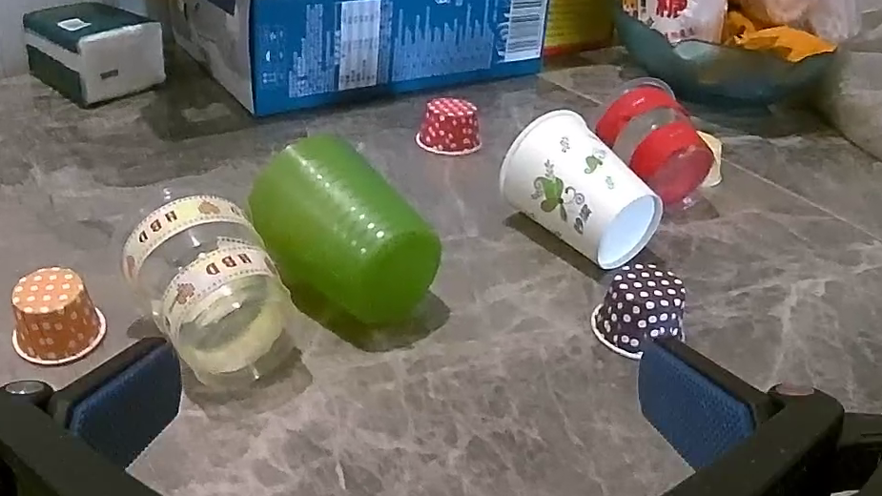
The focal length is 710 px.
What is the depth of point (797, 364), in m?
0.324
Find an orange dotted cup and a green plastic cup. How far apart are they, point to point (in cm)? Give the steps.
Orange dotted cup: pixel (61, 324), depth ≈ 29.5 cm
Green plastic cup: pixel (341, 235), depth ≈ 32.4 cm
Offset in the image plane ≈ 13.5 cm
Depth offset = 32.4 − 29.5 = 2.9 cm
Total distance = √(offset in the image plane² + depth offset²) = √(13.5² + 2.9²) = 13.8 cm
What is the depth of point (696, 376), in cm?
10.9
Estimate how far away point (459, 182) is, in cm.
48.6
